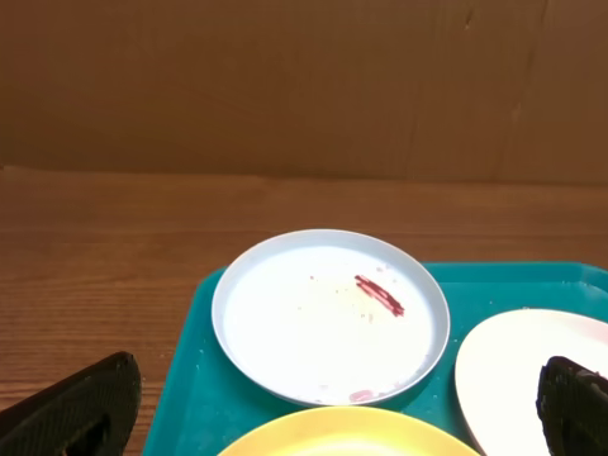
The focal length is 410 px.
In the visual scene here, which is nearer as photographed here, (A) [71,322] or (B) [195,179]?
(A) [71,322]

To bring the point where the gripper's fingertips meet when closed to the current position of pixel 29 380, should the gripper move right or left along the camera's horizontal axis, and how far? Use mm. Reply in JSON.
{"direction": "left", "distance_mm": 194}

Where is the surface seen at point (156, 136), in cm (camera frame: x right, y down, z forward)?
(-21.0, -13.2, 61.0)

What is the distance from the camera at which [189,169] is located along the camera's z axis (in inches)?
24.95

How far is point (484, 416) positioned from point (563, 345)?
0.370 feet

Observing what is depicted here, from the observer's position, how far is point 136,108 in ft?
1.935

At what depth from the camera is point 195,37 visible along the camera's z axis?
532mm

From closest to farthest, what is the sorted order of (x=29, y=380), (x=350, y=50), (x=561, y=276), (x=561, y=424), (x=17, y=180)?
(x=561, y=424)
(x=29, y=380)
(x=561, y=276)
(x=350, y=50)
(x=17, y=180)

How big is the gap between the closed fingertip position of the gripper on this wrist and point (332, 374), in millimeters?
211

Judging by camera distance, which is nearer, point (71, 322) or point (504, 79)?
point (71, 322)

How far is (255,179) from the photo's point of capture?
602 mm

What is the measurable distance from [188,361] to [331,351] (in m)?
0.103

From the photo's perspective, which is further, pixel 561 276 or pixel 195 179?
pixel 195 179

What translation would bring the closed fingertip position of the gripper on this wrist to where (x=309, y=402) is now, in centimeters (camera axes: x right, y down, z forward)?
(-0.4, 7.5, 16.3)

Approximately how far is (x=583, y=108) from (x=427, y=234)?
0.322 meters

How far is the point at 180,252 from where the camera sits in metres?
0.436

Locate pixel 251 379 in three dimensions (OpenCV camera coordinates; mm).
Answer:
(-34, 99, 271)

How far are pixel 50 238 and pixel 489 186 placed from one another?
57.4cm

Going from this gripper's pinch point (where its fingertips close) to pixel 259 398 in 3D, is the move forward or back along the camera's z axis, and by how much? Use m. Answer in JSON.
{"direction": "forward", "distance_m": 0.184}

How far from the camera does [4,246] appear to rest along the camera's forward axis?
0.440 metres

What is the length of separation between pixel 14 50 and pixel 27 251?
0.990 ft

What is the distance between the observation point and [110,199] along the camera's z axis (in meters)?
0.535

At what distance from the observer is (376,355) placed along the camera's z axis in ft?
1.007

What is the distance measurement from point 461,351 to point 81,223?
0.420 meters

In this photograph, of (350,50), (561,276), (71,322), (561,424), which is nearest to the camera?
(561,424)

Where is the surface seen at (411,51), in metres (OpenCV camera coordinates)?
(0.139, -0.229, 0.522)

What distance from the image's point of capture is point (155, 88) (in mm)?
573
